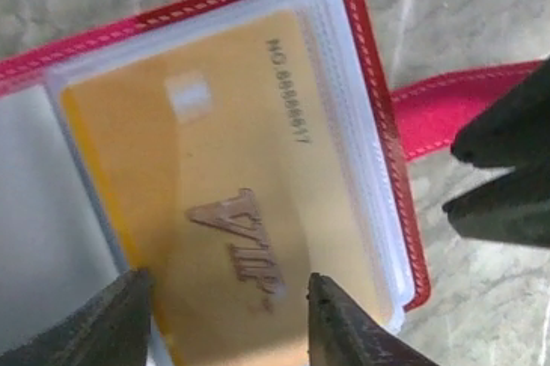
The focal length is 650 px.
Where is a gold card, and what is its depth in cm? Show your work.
Pixel: (201, 128)
Edges: (126, 249), (346, 171)
Size in the image = √((346 - 126)² + (249 - 171)²) = 233 px
True size ≈ 5.5 cm
Distance = focal length · true size / size in the image = 650 · 5.5 / 233 = 15.3 cm
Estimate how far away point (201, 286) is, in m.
0.155
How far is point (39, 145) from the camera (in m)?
0.141
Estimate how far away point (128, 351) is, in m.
0.115
